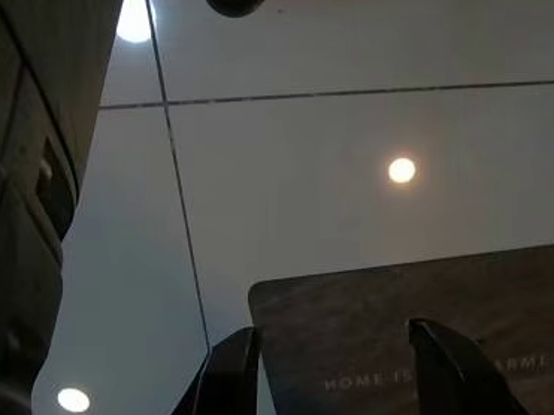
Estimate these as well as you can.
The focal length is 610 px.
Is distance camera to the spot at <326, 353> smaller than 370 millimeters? no
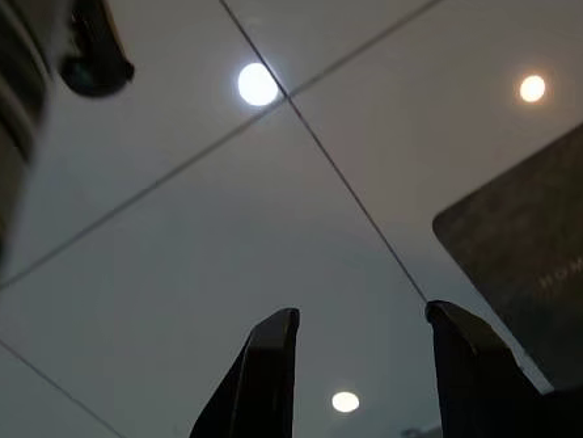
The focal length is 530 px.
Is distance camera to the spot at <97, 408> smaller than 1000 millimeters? yes
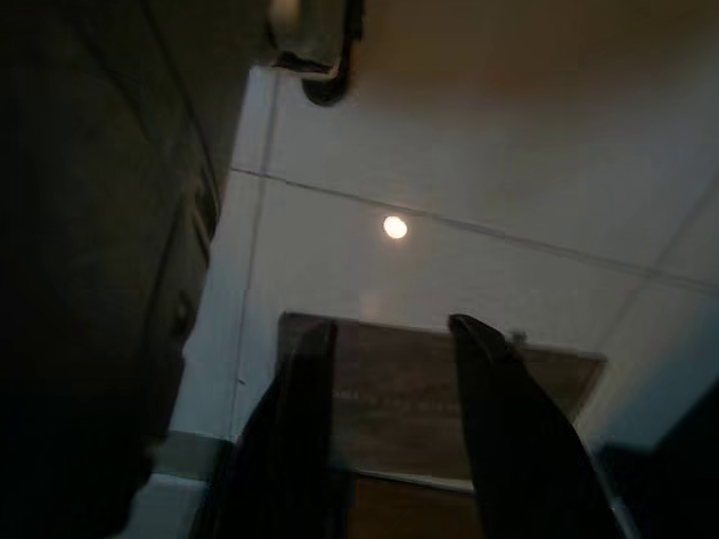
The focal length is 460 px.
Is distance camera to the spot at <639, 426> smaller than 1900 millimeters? yes
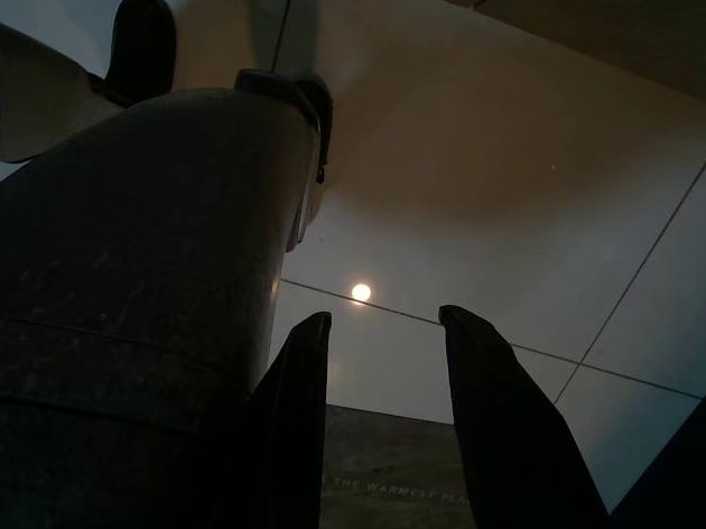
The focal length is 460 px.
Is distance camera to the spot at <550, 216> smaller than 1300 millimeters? yes
